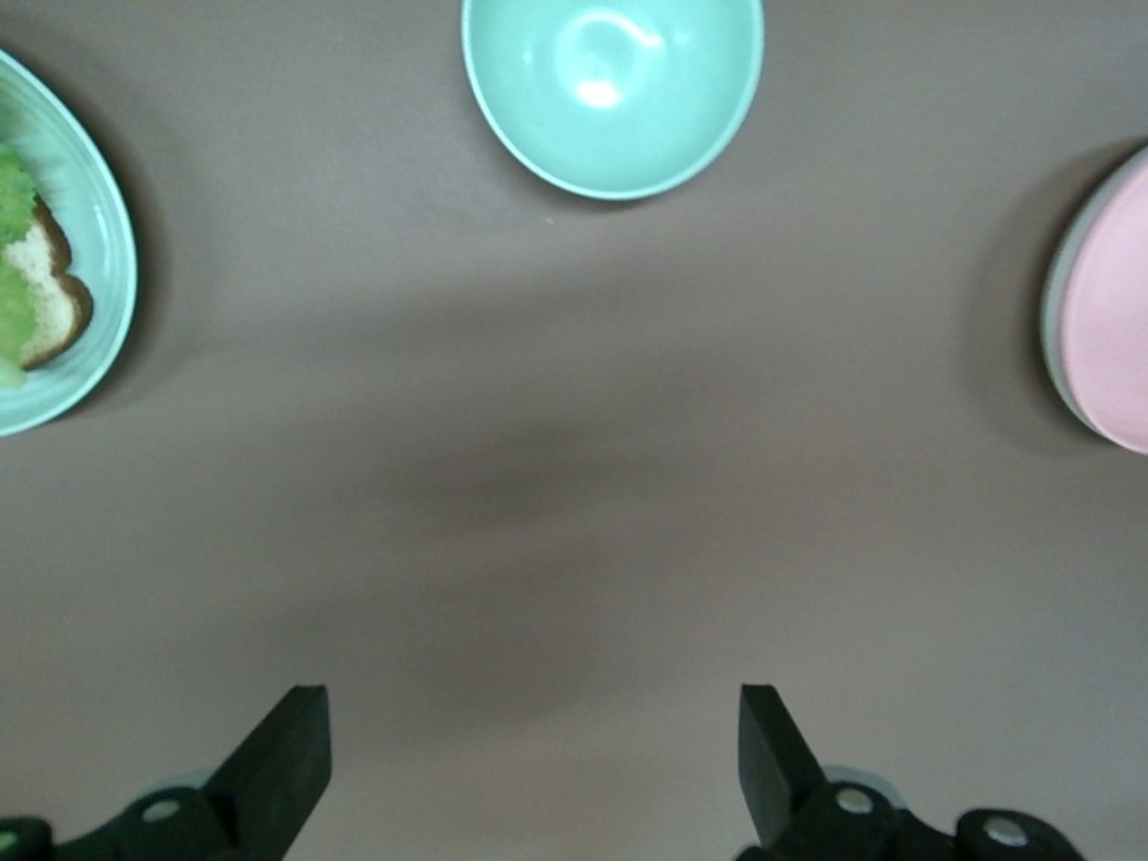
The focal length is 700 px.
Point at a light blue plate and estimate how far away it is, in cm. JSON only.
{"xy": [616, 97], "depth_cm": 35.1}
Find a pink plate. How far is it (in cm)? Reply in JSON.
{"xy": [1095, 327], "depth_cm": 42.2}
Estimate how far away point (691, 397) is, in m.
0.418
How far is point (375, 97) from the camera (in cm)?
34.9
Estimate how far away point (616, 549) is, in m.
0.442
